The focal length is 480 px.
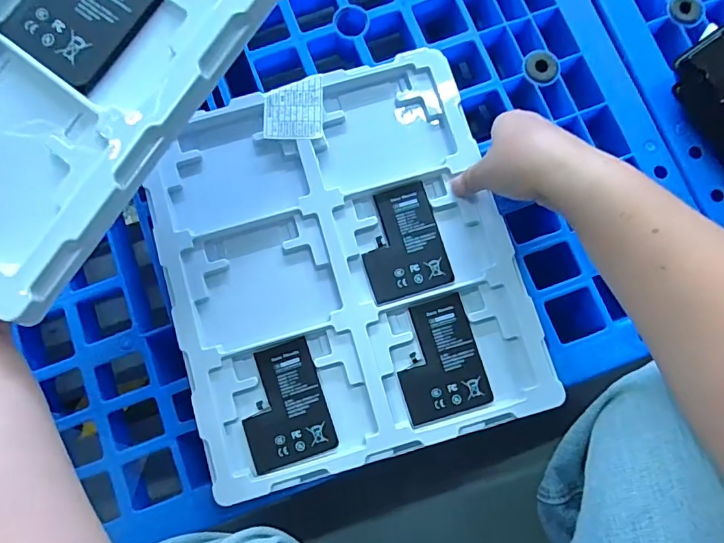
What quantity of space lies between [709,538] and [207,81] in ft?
1.148

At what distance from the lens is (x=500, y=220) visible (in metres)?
0.404

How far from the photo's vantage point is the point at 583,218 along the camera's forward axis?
291 mm

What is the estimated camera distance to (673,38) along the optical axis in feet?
1.508

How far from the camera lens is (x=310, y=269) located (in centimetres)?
40.1

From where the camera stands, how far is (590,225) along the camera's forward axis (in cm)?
28.7

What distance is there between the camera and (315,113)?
0.412m

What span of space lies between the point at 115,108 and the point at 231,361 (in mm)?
213

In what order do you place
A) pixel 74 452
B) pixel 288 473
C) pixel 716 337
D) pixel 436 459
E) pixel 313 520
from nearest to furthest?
pixel 716 337 → pixel 288 473 → pixel 74 452 → pixel 313 520 → pixel 436 459

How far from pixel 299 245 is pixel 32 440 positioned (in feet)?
0.752

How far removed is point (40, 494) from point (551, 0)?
0.530 metres

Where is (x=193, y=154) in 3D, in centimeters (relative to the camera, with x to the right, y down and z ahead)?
(-14.6, -10.1, 41.3)

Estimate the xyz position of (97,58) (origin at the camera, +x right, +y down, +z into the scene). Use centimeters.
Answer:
(-13.9, -11.2, 24.9)

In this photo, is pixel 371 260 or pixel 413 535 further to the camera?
pixel 413 535

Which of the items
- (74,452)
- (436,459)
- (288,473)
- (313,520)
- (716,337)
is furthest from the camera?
(436,459)

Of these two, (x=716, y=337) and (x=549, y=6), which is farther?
(x=549, y=6)

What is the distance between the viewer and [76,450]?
1.376 feet

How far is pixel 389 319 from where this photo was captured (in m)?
0.392

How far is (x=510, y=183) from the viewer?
1.057ft

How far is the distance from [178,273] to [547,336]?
306 mm

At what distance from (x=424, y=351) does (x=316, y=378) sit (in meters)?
0.090

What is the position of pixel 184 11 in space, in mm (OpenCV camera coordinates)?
(-92, -135, 247)

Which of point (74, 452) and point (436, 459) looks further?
point (436, 459)
